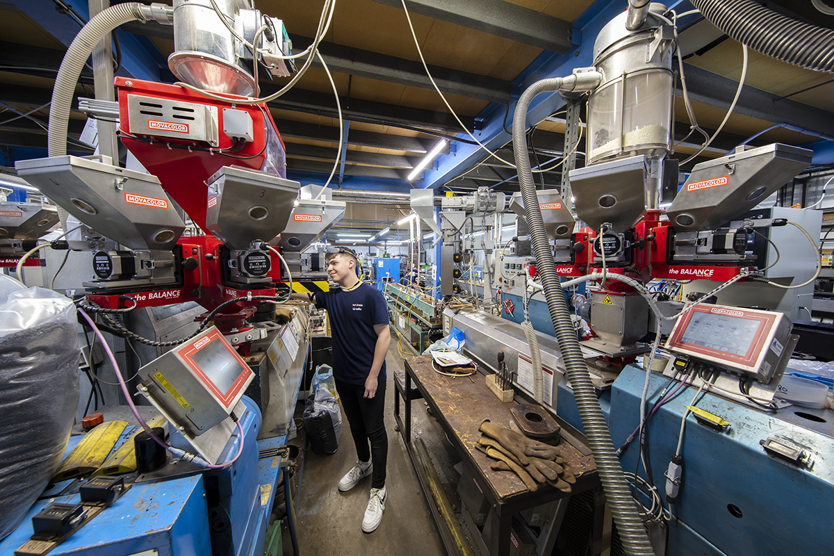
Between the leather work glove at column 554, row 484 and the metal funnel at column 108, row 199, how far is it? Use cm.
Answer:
147 centimeters.
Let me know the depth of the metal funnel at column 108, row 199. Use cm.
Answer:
88 centimeters.
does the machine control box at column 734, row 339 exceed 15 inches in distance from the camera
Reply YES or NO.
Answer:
YES.
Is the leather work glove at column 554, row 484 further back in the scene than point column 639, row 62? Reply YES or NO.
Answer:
NO.
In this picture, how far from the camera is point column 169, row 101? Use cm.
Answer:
99 centimeters.
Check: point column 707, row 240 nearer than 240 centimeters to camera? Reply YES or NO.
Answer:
YES.
